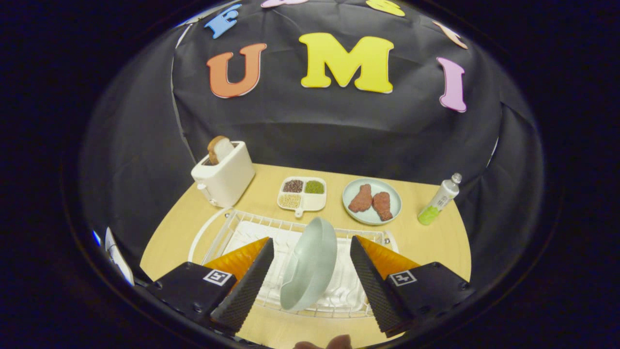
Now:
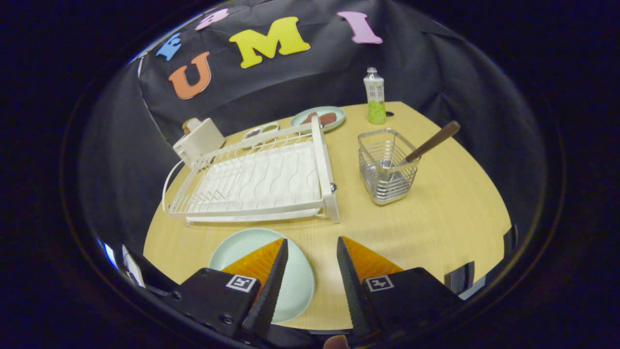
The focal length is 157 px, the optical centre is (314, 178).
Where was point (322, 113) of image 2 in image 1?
[376, 190]
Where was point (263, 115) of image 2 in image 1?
[306, 154]
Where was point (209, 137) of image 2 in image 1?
[238, 174]
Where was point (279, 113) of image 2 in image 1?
[325, 159]
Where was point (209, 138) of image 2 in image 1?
[239, 176]
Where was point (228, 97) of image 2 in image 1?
[272, 118]
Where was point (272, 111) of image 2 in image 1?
[317, 153]
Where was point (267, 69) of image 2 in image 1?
[330, 99]
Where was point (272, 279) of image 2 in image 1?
on the gripper
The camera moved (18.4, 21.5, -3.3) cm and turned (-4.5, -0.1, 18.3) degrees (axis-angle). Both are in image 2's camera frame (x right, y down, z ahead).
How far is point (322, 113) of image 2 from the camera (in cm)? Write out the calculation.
Same point in image 1: (376, 190)
Lens distortion: too large to triangulate
Depth ~ 57.3 cm
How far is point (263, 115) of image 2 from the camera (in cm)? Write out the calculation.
Same point in image 1: (306, 154)
Lens distortion: too large to triangulate
Depth ~ 72.9 cm
